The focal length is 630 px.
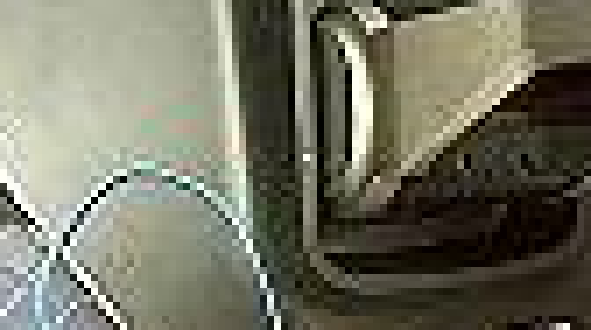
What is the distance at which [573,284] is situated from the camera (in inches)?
17.91

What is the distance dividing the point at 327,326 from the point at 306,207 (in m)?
0.082

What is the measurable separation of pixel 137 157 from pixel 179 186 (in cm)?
2.9

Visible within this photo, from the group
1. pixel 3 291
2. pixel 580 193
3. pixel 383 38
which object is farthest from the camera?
pixel 3 291

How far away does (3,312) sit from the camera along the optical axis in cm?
62.1

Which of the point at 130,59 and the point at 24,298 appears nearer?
the point at 130,59

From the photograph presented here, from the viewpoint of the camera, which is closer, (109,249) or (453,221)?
(109,249)

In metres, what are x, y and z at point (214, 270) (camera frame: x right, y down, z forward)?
(-0.048, 0.063, 0.370)

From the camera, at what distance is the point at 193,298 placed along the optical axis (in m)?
0.366

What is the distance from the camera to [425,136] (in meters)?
0.295

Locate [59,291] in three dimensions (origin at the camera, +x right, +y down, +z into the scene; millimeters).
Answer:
(-245, 132, 639)

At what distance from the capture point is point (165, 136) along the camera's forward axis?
0.368 metres

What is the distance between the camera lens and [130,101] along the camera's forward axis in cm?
36.5

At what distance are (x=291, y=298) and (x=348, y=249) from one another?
61 millimetres

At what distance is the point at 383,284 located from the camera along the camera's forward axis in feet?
1.247

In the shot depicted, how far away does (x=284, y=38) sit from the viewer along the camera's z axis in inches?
14.46

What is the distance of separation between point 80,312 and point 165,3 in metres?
0.395

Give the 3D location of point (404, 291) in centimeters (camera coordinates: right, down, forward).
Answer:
(7.0, 8.3, 40.8)

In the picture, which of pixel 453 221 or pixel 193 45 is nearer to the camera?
pixel 193 45

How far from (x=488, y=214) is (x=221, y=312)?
216 mm

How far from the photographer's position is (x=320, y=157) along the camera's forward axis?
1.210ft

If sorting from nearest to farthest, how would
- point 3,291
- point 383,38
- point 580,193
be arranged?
point 383,38 → point 580,193 → point 3,291

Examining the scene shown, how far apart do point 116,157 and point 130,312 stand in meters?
0.089
